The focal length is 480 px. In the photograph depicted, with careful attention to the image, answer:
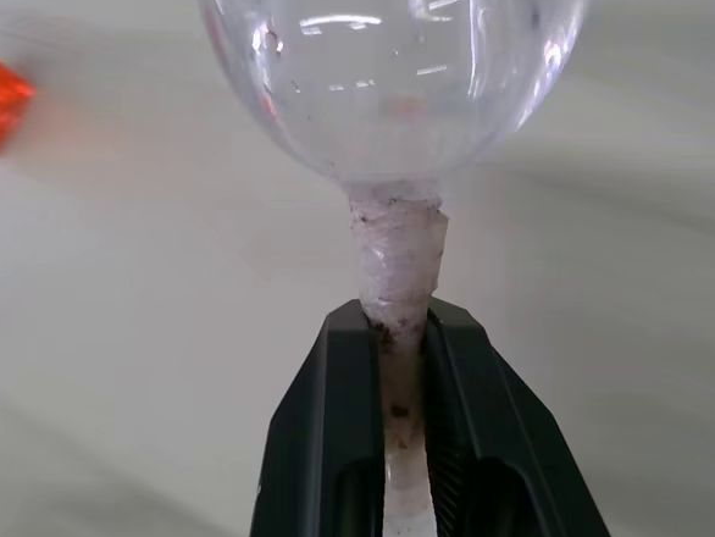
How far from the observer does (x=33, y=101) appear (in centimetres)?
27.6

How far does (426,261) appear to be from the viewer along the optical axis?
0.251ft

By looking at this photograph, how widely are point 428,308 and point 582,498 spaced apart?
0.037m

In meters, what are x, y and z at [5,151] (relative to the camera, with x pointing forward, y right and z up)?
(0.274, -0.207, 0.069)

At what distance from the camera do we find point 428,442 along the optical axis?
3.07 inches

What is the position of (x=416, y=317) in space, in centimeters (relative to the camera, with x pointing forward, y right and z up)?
(7.9, 1.0, -0.8)

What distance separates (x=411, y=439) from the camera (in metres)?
0.083

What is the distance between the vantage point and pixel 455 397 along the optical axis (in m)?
0.066

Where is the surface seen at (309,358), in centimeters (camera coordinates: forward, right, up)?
(7.4, -0.7, -1.4)

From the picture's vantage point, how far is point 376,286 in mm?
78

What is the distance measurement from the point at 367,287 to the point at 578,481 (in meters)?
0.040

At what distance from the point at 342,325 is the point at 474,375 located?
22 millimetres

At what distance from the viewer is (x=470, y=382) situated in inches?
2.63

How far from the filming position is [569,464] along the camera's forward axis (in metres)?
0.061

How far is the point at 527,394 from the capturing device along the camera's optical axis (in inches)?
2.62
